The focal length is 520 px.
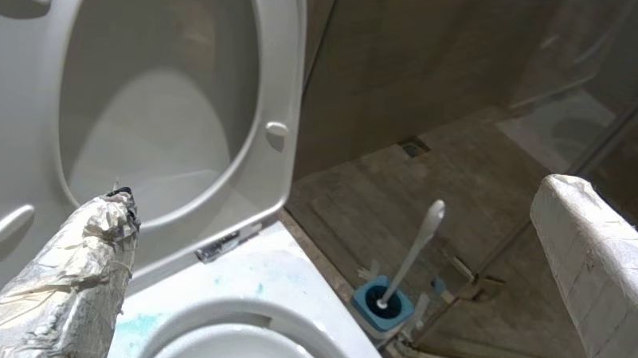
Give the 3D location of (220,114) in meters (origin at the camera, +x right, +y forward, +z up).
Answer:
(-0.112, 0.580, 0.071)

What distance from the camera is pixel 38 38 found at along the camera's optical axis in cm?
37.4

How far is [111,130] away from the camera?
19.39 inches

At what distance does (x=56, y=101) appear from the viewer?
1.321 feet

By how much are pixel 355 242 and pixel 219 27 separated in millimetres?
831

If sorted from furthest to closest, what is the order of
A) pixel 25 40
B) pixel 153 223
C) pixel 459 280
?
1. pixel 459 280
2. pixel 153 223
3. pixel 25 40

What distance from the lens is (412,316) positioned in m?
1.05

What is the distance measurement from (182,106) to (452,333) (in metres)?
0.79

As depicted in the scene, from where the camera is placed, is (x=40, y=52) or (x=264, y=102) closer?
(x=40, y=52)

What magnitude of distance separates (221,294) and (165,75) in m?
0.30

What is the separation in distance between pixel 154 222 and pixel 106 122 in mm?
132

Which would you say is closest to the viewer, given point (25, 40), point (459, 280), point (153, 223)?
point (25, 40)

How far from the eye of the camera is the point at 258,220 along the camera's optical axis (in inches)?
27.89

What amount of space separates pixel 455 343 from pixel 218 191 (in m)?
0.72

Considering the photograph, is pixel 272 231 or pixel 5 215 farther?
pixel 272 231

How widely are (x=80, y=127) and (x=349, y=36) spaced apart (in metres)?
0.73

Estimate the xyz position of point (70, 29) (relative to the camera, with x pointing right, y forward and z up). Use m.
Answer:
(-0.185, 0.382, 0.111)

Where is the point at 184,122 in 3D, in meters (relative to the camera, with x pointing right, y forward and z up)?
(-0.146, 0.555, 0.060)

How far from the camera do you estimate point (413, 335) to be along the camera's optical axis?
1.07 metres

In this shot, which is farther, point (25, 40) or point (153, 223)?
point (153, 223)

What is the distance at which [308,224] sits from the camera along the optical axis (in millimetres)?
1268

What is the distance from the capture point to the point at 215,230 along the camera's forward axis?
66.6 cm

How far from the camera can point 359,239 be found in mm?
1267
